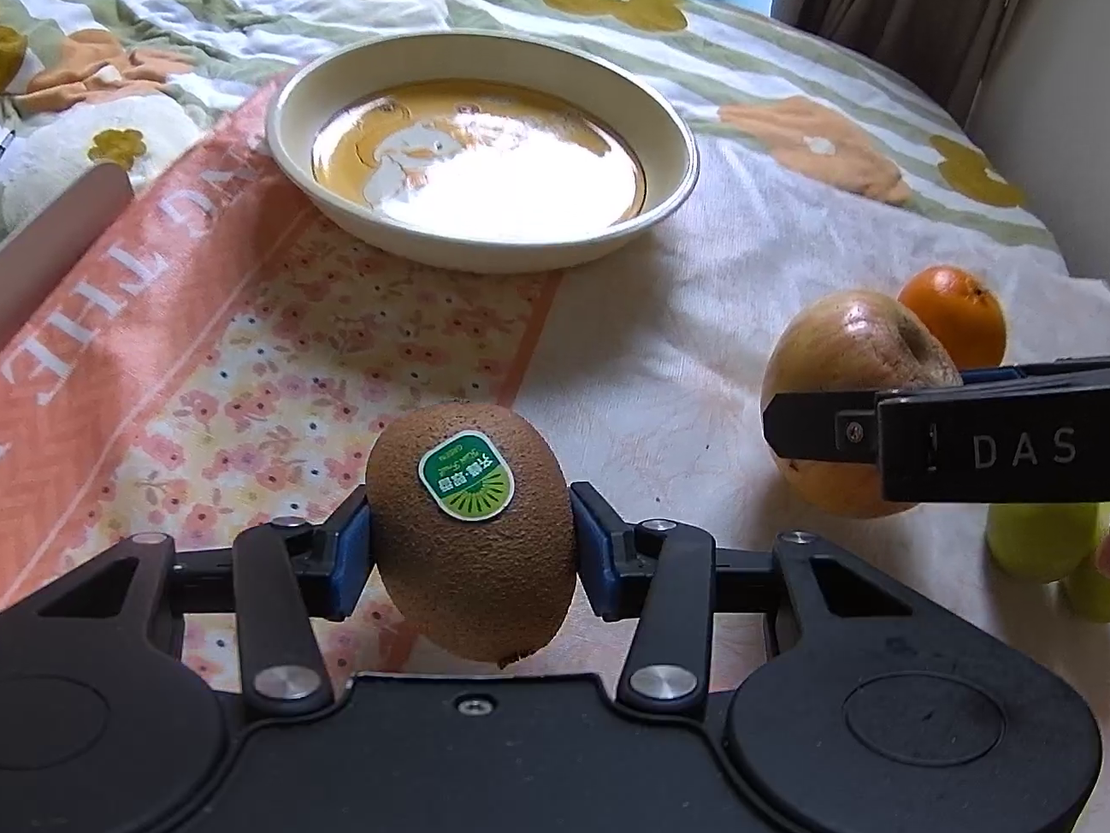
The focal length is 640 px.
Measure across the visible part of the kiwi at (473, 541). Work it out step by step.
True span ≈ 5.8 cm
Endpoints: (456, 401), (488, 661)
Span in the image = √((488 - 456)² + (661 - 401)²) = 262 px
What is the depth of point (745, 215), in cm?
30.5
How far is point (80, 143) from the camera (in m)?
0.575
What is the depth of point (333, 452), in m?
0.198
